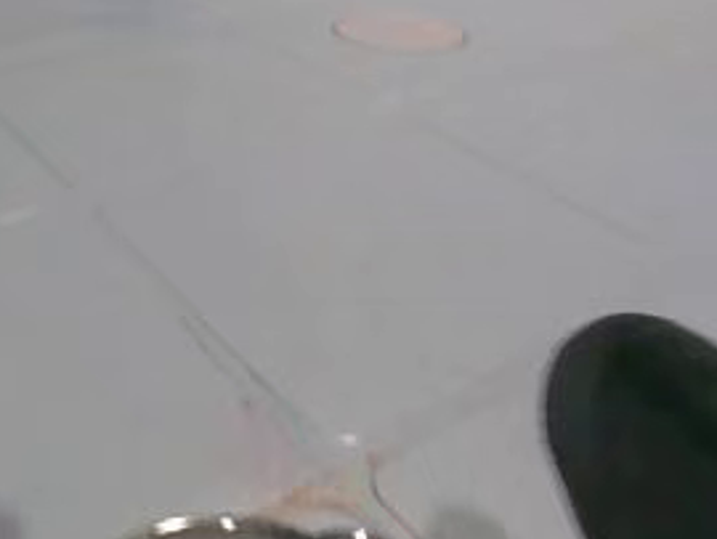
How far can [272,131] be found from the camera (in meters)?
0.31

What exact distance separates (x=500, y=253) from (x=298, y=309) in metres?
0.06

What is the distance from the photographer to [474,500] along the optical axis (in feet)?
0.56

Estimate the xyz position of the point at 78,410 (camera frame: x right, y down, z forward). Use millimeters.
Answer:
(-48, 24, 180)

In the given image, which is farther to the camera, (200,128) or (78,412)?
(200,128)

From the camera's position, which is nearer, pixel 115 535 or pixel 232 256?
pixel 115 535

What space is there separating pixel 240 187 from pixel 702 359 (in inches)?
7.49

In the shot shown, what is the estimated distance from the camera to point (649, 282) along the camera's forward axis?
0.25 m

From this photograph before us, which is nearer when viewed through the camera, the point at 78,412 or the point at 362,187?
the point at 78,412

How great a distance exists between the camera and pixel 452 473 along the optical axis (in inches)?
6.95

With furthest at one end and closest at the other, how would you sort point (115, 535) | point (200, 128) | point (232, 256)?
point (200, 128)
point (232, 256)
point (115, 535)

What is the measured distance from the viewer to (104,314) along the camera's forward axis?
20.9 centimetres

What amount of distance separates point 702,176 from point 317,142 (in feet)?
0.33

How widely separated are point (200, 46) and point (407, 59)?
0.232ft

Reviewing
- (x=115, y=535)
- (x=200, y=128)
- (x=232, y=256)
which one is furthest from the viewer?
(x=200, y=128)

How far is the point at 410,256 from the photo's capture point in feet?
0.80

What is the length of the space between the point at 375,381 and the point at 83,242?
7.8cm

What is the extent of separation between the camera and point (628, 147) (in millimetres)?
318

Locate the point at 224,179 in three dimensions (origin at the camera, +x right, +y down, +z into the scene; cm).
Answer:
(-3.4, -2.3, 27.2)

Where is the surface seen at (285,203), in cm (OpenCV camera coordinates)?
(-1.8, -1.6, 26.4)

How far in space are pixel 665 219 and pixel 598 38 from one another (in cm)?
15.8

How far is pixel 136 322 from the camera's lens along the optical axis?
0.21 metres

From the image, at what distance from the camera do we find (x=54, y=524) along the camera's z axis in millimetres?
155
